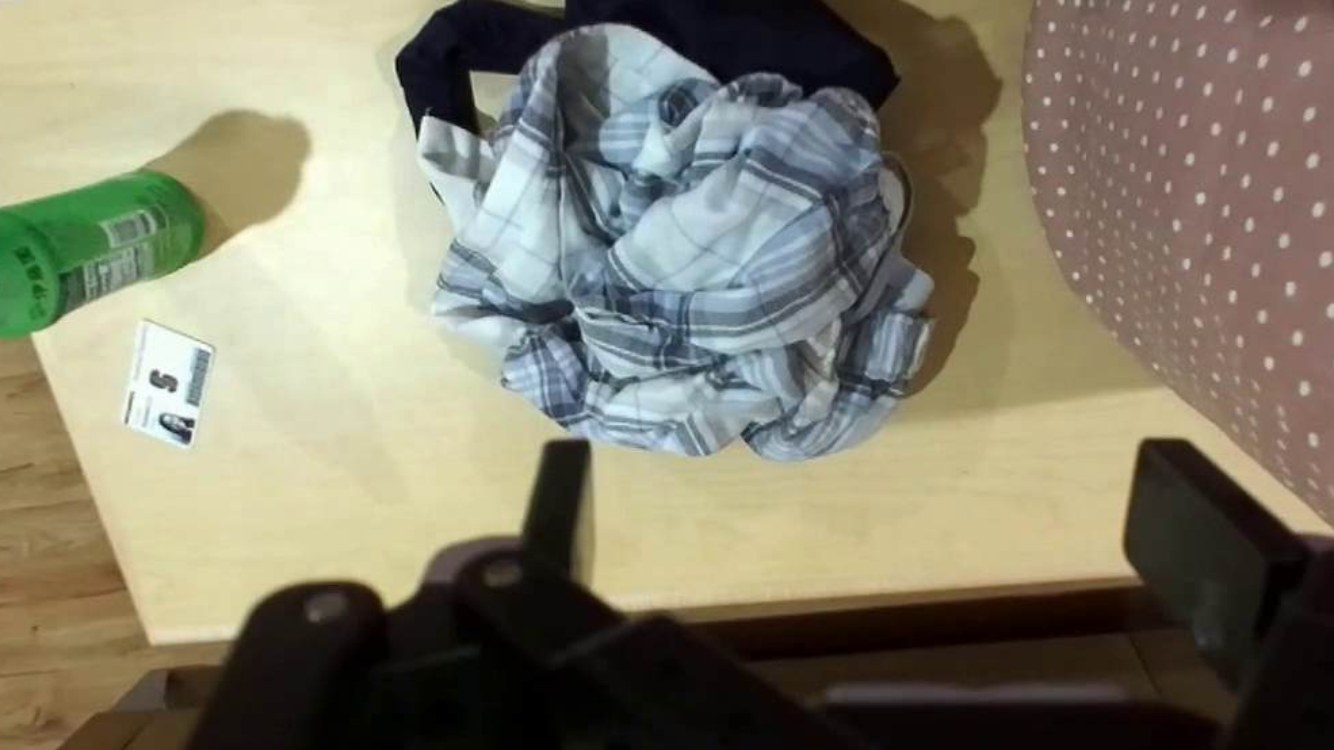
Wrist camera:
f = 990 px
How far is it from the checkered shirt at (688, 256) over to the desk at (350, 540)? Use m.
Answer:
0.380 m.
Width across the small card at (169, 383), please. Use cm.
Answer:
5.5 cm.
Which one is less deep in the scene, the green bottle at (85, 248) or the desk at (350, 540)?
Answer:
The green bottle.
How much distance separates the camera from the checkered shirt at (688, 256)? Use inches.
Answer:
19.6 in.
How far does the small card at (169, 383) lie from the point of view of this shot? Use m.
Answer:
0.698 m.
